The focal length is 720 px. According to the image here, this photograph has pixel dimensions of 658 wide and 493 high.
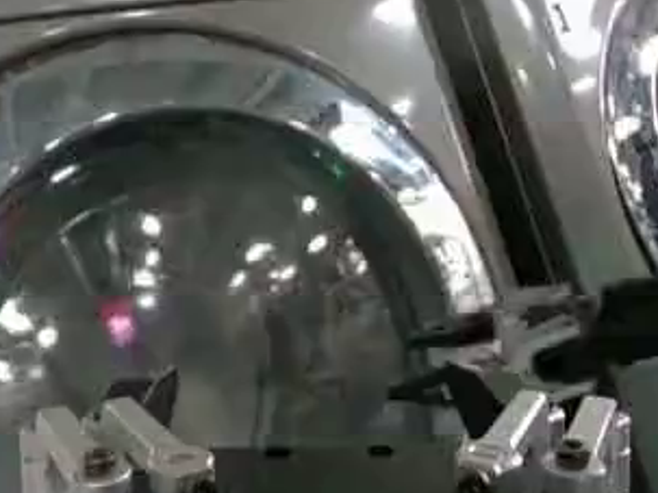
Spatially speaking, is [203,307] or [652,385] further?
[652,385]

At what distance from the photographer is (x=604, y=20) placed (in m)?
0.867

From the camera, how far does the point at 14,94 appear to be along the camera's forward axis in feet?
1.592

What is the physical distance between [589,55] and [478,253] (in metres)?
0.343

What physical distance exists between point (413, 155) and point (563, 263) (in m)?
0.269

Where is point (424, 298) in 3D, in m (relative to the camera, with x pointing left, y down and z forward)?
(-0.082, 0.045, 0.632)

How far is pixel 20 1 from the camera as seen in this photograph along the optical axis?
500mm

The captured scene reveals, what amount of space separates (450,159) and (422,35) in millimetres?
131

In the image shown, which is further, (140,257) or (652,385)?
(652,385)

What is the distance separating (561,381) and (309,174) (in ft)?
0.864

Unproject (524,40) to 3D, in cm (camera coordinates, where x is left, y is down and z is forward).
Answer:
(-21.6, -22.9, 80.0)

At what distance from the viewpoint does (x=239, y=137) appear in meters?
0.585

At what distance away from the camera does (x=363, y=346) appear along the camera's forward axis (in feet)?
2.057

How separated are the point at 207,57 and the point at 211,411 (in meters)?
0.282

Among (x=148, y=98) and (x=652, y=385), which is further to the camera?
(x=652, y=385)

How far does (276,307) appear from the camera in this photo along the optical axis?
0.603 metres

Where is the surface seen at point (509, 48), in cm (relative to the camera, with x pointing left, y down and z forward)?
(-19.6, -21.7, 78.9)

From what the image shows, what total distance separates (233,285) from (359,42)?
257 millimetres

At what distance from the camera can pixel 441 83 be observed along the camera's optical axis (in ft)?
2.323

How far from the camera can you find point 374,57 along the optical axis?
0.668m

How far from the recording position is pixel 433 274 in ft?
2.056
